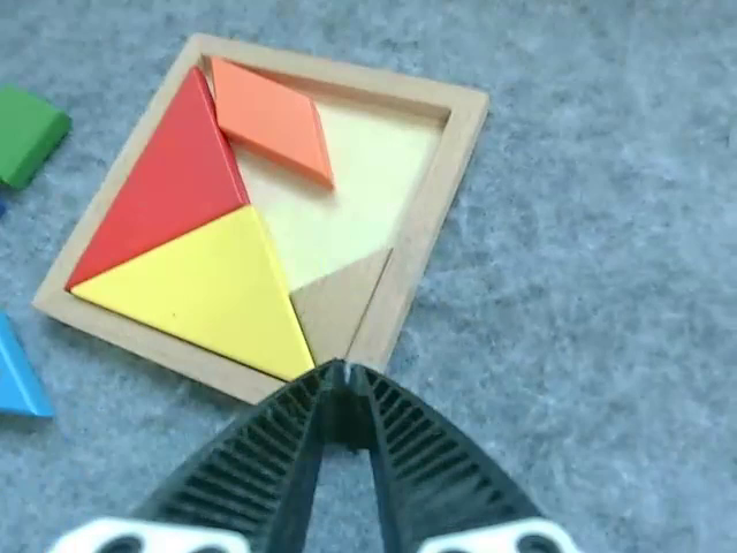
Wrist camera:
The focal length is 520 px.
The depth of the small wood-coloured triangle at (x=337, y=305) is 0.15 metres.
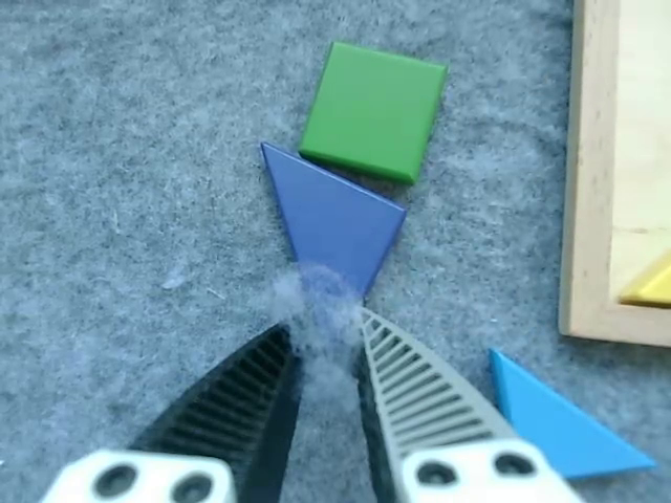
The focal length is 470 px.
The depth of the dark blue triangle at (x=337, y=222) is 0.13 metres.
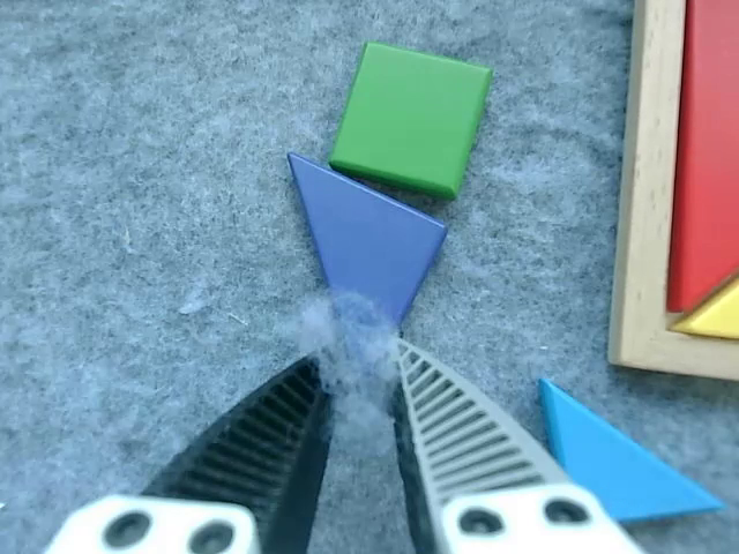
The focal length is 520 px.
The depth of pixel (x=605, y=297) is 0.13 metres.
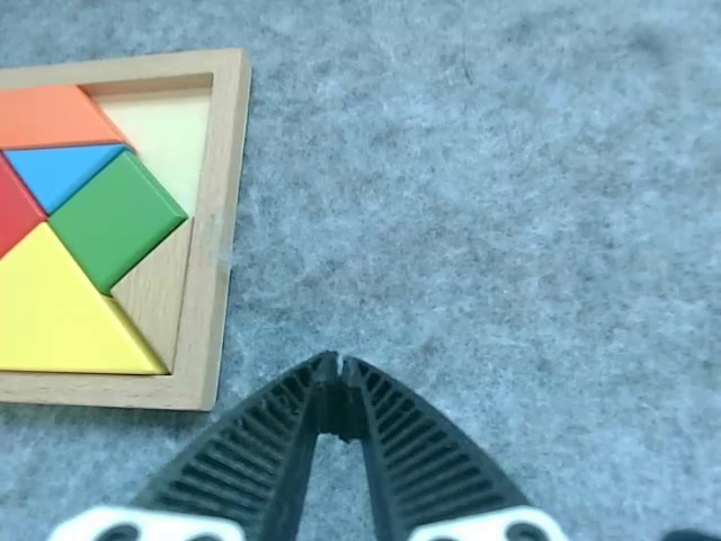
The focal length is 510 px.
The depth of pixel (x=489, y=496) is 0.08 metres.
